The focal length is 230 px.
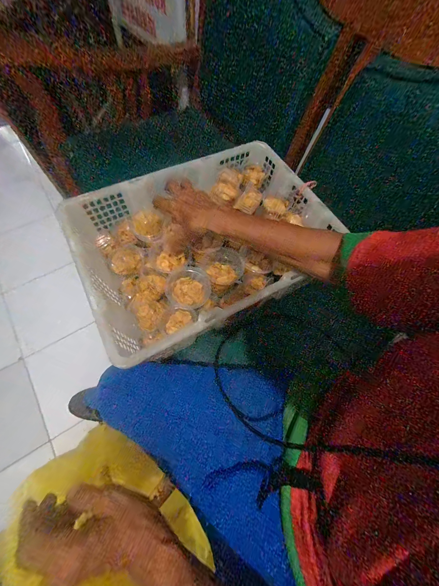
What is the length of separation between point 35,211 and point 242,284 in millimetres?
1389

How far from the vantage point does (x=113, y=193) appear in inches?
18.50

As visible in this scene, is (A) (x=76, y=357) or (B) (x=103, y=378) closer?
(B) (x=103, y=378)

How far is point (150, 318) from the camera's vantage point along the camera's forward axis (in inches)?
17.00

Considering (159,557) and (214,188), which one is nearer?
(159,557)

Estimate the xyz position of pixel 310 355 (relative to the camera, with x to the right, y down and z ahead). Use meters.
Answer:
(0.155, 0.105, 0.389)

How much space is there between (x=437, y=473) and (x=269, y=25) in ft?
2.05

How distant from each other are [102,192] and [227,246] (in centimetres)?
27.6

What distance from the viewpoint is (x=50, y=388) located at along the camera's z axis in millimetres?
854

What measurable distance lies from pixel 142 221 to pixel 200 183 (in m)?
0.15

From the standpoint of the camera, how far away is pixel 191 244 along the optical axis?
505 mm

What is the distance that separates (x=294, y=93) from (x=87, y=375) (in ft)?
3.65

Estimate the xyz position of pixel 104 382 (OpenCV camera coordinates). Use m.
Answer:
(-0.193, 0.150, 0.385)

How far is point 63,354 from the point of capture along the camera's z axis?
923mm

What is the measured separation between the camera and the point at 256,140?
1.758 feet

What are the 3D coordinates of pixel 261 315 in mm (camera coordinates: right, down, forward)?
(78, 41, 421)

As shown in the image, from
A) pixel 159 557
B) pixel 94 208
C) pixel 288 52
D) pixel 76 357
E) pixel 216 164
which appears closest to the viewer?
pixel 159 557

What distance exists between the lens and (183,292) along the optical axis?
1.529ft

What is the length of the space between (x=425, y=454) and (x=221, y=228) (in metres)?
0.48

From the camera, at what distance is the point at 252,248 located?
1.673 feet

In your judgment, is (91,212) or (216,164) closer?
(91,212)

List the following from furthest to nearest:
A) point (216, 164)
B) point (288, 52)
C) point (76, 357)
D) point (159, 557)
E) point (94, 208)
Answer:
point (76, 357)
point (216, 164)
point (94, 208)
point (288, 52)
point (159, 557)

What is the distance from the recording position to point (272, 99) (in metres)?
0.44
